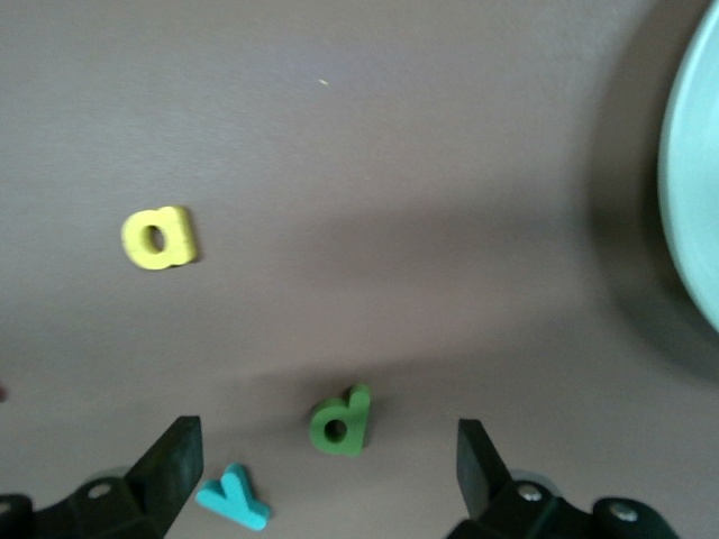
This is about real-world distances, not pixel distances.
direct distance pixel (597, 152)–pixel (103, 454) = 26 cm
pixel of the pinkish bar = pinkish bar not visible
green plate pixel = (699, 181)
